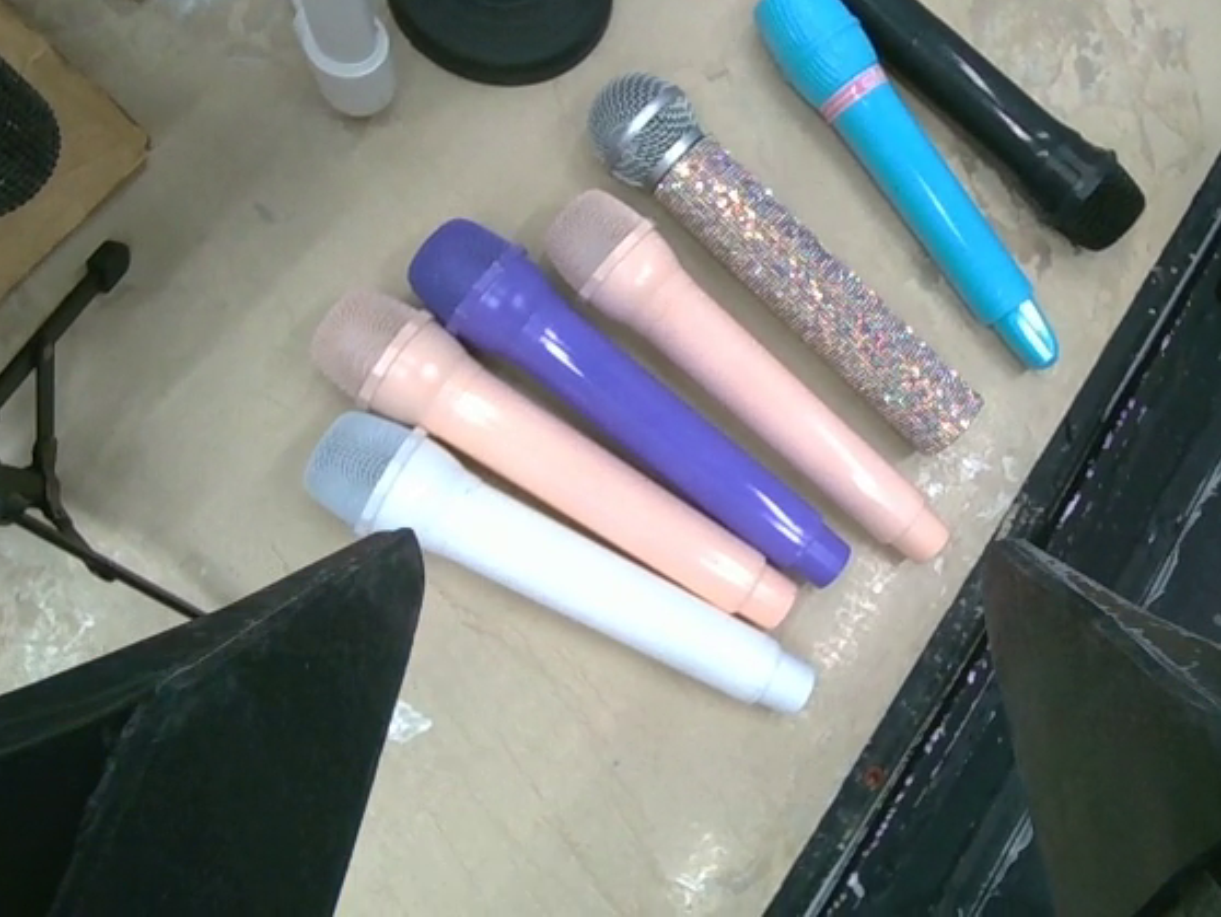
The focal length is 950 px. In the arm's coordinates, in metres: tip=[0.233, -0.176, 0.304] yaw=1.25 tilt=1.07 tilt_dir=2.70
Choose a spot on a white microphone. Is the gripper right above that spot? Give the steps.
White microphone: at (384, 478)
Spot straight below the gripper: (594, 587)
Error right in the picture ~ -0.084 m
Error up in the picture ~ 0.041 m
Picture right, in the arm's axes = (cos(yaw), sin(yaw)) = (cos(1.25), sin(1.25)) = (0.315, 0.949)
Picture up, in the arm's axes = (-sin(yaw), cos(yaw)) = (-0.949, 0.315)
Move = error right * picture right + error up * picture up = -0.084 * (0.315, 0.949) + 0.041 * (-0.949, 0.315) = (-0.065, -0.067) m
Goal = tip + move = (0.233, -0.176) + (-0.065, -0.067) = (0.168, -0.243) m
Length of the move = sqrt((-0.065)**2 + (-0.067)**2) = 0.093 m
Lined up (within 0.02 m)? 0.093 >= 0.02, so no
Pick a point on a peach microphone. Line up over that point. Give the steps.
Peach microphone: at (390, 357)
Spot straight below the gripper: (594, 587)
Error right in the picture ~ -0.085 m
Error up in the picture ~ 0.089 m
Picture right, in the arm's axes = (cos(yaw), sin(yaw)) = (cos(1.25), sin(1.25)) = (0.315, 0.949)
Picture up, in the arm's axes = (-sin(yaw), cos(yaw)) = (-0.949, 0.315)
Move = error right * picture right + error up * picture up = -0.085 * (0.315, 0.949) + 0.089 * (-0.949, 0.315) = (-0.111, -0.053) m
Goal = tip + move = (0.233, -0.176) + (-0.111, -0.053) = (0.122, -0.229) m
Length of the move = sqrt((-0.111)**2 + (-0.053)**2) = 0.123 m
Lined up to begin with (within 0.02 m)? 0.123 >= 0.02, so no
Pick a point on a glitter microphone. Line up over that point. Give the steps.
Glitter microphone: at (661, 156)
Spot straight below the gripper: (594, 587)
Error right in the picture ~ 0.023 m
Error up in the picture ~ 0.192 m
Picture right, in the arm's axes = (cos(yaw), sin(yaw)) = (cos(1.25), sin(1.25)) = (0.315, 0.949)
Picture up, in the arm's axes = (-sin(yaw), cos(yaw)) = (-0.949, 0.315)
Move = error right * picture right + error up * picture up = 0.023 * (0.315, 0.949) + 0.192 * (-0.949, 0.315) = (-0.175, 0.082) m
Goal = tip + move = (0.233, -0.176) + (-0.175, 0.082) = (0.058, -0.094) m
Length of the move = sqrt((-0.175)**2 + 0.082**2) = 0.193 m
Lined up to begin with (within 0.02 m)? 0.193 >= 0.02, so no
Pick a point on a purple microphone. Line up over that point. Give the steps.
Purple microphone: at (473, 276)
Spot straight below the gripper: (594, 587)
Error right in the picture ~ -0.056 m
Error up in the picture ~ 0.126 m
Picture right, in the arm's axes = (cos(yaw), sin(yaw)) = (cos(1.25), sin(1.25)) = (0.315, 0.949)
Picture up, in the arm's axes = (-sin(yaw), cos(yaw)) = (-0.949, 0.315)
Move = error right * picture right + error up * picture up = -0.056 * (0.315, 0.949) + 0.126 * (-0.949, 0.315) = (-0.137, -0.013) m
Goal = tip + move = (0.233, -0.176) + (-0.137, -0.013) = (0.096, -0.189) m
Length of the move = sqrt((-0.137)**2 + (-0.013)**2) = 0.138 m
Lined up to begin with (within 0.02 m)? 0.138 >= 0.02, so no
